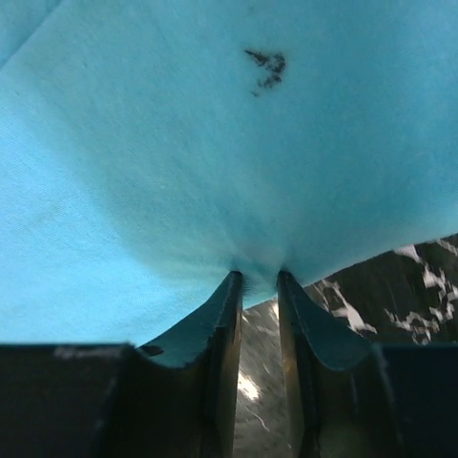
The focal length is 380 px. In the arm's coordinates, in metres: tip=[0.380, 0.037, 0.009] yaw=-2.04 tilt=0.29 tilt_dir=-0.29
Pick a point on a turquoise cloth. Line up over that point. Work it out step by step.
Turquoise cloth: pixel (142, 157)
Spot straight below the gripper: (259, 280)
Offset right in the image ≈ -0.037 m
Offset up in the image ≈ 0.052 m
Image right, in the arm's axes = (cos(yaw), sin(yaw)) = (cos(-2.04), sin(-2.04)) = (-0.452, -0.892)
Image up, in the arm's axes = (-sin(yaw), cos(yaw)) = (0.892, -0.452)
Move = offset right * image right + offset up * image up = -0.037 * (-0.452, -0.892) + 0.052 * (0.892, -0.452) = (0.063, 0.009) m
New position = tip + move = (0.380, 0.037) + (0.063, 0.009) = (0.443, 0.046) m
Length of the move = sqrt(0.063^2 + 0.009^2) = 0.064 m
Already lined up (within 0.02 m)? 0.064 >= 0.02, so no
